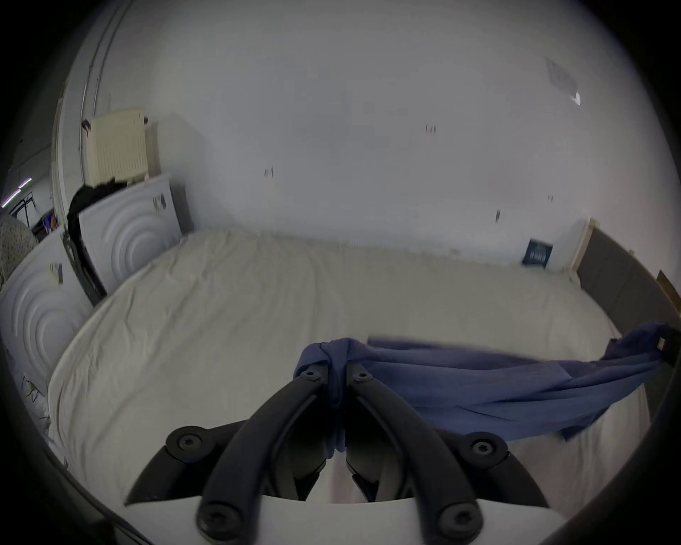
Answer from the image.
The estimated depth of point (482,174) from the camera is 59.1 cm.
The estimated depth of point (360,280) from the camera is 54.6 cm.
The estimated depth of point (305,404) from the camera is 6.7 cm.
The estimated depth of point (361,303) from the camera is 46.3 cm.
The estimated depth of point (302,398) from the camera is 6.9 cm.
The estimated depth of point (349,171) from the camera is 71.7 cm.
